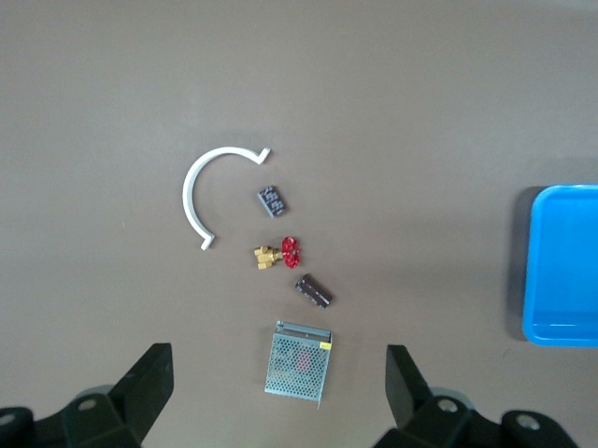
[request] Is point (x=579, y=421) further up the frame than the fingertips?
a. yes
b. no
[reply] b
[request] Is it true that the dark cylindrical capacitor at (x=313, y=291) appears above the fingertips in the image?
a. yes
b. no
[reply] a
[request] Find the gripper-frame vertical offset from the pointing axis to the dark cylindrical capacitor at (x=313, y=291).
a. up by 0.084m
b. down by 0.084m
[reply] b
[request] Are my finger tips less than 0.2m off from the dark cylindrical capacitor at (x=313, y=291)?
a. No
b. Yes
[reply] a
